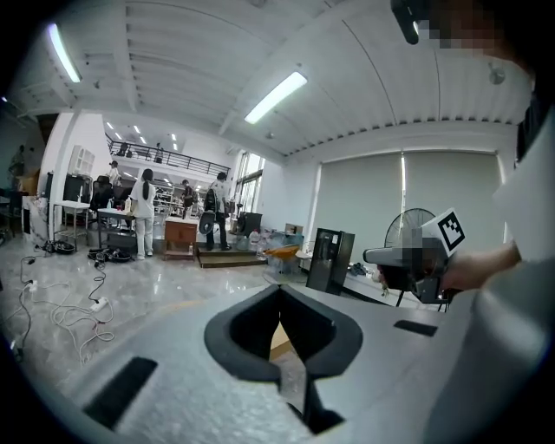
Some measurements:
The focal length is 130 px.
**Question:** What's the camera's distance to the point at x=353, y=205?
[1] 112 cm
[2] 55 cm
[3] 27 cm
[4] 227 cm
**Answer:** [4]

**Question:** What depth would a depth sensor at the camera report for the point at x=286, y=128?
[1] 435 cm
[2] 232 cm
**Answer:** [2]

**Question:** How far is the point at x=348, y=138 to the point at x=286, y=128?
[1] 241 cm
[2] 466 cm
[3] 125 cm
**Answer:** [3]

**Question:** Distance of the point at x=368, y=185 from the lens?
[1] 96 cm
[2] 206 cm
[3] 438 cm
**Answer:** [2]

**Question:** Quick check: how far is the point at x=353, y=205 from the point at x=366, y=186?
[1] 22 cm
[2] 80 cm
[3] 42 cm
**Answer:** [3]

**Question:** What's the straight distance from the point at x=368, y=185 over to the point at x=224, y=213?
[1] 171 cm
[2] 800 cm
[3] 286 cm
[4] 479 cm
**Answer:** [3]

